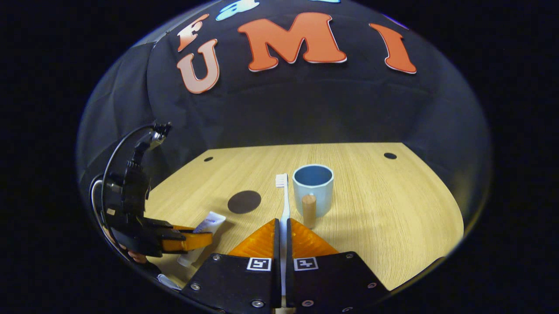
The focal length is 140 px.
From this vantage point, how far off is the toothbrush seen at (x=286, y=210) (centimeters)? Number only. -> 15.8
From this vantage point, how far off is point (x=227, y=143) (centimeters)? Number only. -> 80.9
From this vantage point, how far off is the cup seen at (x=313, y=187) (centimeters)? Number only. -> 23.9
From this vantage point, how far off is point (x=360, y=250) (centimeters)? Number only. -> 17.6
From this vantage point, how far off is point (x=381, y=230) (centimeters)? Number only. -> 20.2
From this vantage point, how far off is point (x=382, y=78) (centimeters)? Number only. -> 34.1
